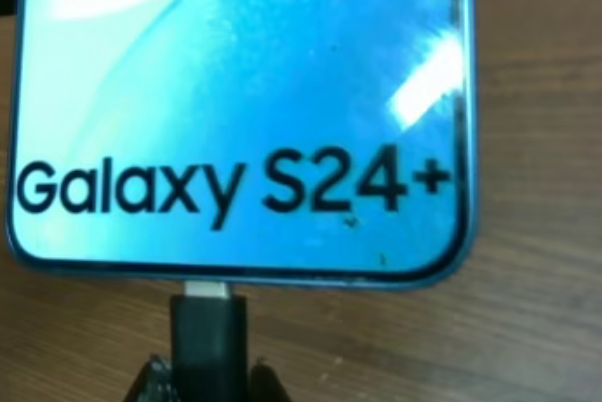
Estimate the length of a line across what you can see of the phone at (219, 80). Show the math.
True size ~ 6.5 cm
Opposite edges: (16, 80), (474, 80)
Size in pixels = 474 - 16 = 458 px
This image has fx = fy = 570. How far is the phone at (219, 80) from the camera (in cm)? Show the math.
Depth = focal length * true size / size in pixels = 570 * 6.5 / 458 = 8.1 cm
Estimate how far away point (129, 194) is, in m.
0.08
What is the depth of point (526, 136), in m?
0.30
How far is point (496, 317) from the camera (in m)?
0.27
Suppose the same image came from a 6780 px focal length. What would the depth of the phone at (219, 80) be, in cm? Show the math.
Depth = focal length * true size / size in pixels = 6780 * 6.5 / 458 = 96.2 cm
